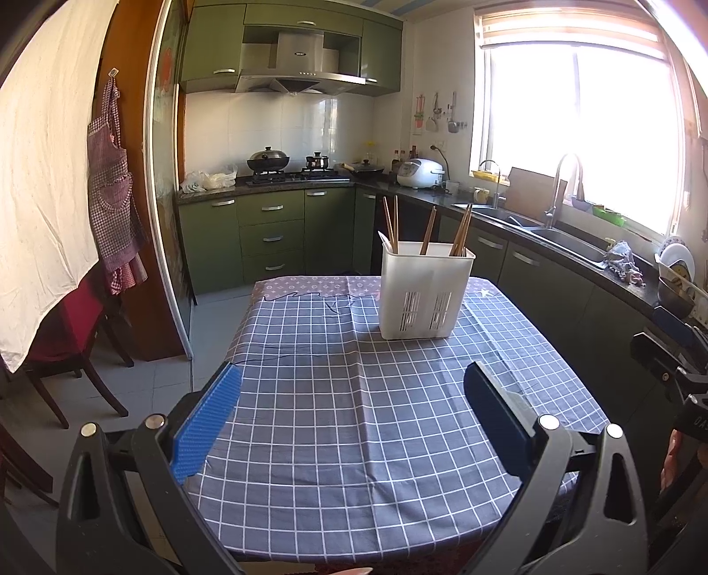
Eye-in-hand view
Q: Can you measure the surface at 283,213 to the surface at 161,127?
A: 103.5 cm
Q: Along the camera's viewing axis, how much farther is the surface at 161,127 than the surface at 411,327?
A: 56.0 cm
Q: Is the surface at 281,447 set back farther from the camera than the surface at 283,213? (yes/no)
A: no
Q: In terms of distance from the camera, by what margin does the surface at 185,245 exceed the surface at 165,122?
A: 49.5 cm
Q: Please report the distance between the lens and the surface at 539,201.
A: 118.1 cm
Q: Give the 3D distance separating the surface at 539,201 and the surface at 411,327.
A: 130.5 cm
